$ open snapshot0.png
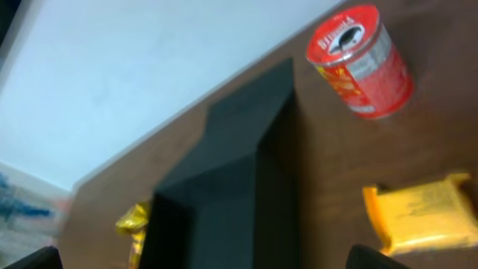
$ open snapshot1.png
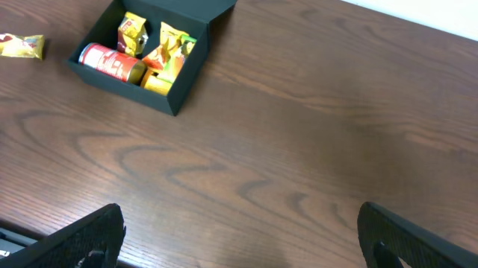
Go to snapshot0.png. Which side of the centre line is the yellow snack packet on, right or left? right
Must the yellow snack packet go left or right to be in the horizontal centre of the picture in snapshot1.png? right
